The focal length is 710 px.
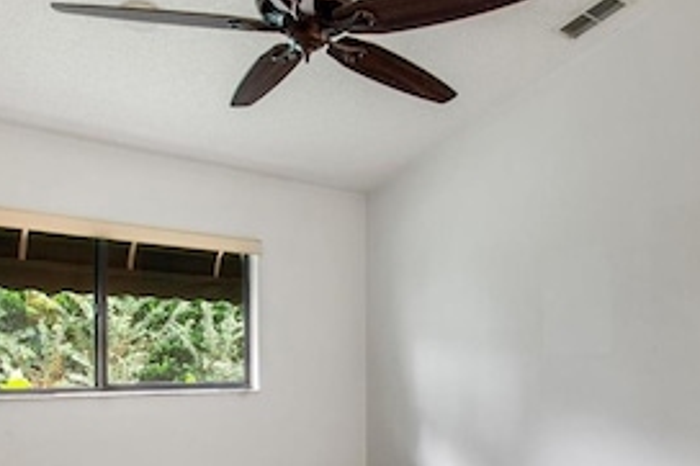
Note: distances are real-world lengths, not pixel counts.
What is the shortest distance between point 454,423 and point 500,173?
1595 mm

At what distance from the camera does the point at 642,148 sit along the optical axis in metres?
3.59

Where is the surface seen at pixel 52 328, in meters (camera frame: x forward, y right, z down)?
(4.20, -1.63, 0.56)

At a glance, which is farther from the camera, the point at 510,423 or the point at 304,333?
the point at 304,333

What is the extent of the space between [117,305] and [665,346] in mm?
3115

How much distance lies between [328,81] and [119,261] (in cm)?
165

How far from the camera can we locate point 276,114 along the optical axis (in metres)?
4.21

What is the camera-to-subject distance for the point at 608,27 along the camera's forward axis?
3742mm

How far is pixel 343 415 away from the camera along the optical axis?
16.7 ft

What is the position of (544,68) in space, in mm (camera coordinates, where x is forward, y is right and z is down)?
(4048, 1096, -886)

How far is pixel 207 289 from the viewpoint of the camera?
188 inches

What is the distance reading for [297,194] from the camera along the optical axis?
517cm

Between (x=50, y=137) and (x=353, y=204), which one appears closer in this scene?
(x=50, y=137)

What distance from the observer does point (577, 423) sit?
366 cm

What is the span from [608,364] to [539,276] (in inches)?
27.1

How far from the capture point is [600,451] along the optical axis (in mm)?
3519

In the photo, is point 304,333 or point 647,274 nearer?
point 647,274

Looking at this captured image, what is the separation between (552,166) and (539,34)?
723 millimetres

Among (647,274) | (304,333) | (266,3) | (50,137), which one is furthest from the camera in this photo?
(304,333)

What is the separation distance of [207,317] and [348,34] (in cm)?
278

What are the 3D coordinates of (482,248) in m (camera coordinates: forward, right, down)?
(4.42, 0.84, 0.11)

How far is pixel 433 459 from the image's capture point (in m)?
4.55

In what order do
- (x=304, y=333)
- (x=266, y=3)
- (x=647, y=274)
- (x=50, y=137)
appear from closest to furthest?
(x=266, y=3) → (x=647, y=274) → (x=50, y=137) → (x=304, y=333)
